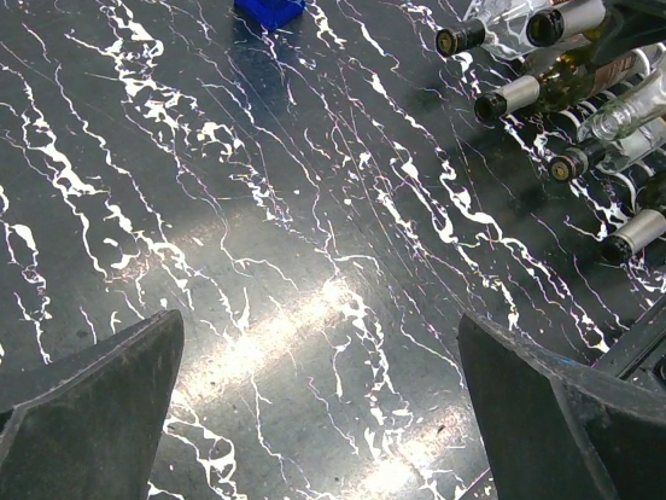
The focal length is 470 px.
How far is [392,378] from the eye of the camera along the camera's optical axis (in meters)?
0.390

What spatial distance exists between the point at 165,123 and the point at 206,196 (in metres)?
0.085

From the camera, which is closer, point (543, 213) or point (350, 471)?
point (350, 471)

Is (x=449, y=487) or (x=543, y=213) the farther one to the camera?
(x=543, y=213)

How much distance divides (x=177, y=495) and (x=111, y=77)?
0.372m

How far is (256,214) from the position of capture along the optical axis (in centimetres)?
42.4

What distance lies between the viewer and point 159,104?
0.448m

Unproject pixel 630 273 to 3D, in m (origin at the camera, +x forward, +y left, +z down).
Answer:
(0.494, -0.311, 0.025)

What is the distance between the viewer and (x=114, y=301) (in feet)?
1.196

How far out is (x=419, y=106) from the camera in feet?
1.712

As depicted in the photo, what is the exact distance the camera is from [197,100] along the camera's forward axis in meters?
0.459

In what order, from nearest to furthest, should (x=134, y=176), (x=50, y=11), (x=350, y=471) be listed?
(x=350, y=471)
(x=134, y=176)
(x=50, y=11)

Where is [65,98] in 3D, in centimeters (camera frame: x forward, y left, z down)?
(42.8, 24.4, -13.8)

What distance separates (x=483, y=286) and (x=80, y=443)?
0.407m

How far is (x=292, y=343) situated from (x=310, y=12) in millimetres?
382

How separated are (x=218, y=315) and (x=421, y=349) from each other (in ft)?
0.570

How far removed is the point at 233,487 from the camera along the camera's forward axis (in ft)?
1.084

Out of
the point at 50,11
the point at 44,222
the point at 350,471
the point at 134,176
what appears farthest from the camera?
the point at 50,11

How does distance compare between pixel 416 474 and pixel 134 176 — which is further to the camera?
pixel 134 176

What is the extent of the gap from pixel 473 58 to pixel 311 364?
0.420 meters

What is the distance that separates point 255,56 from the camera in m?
0.499

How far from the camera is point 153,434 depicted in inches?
4.86

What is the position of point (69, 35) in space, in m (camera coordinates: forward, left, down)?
(0.457, 0.256, -0.208)
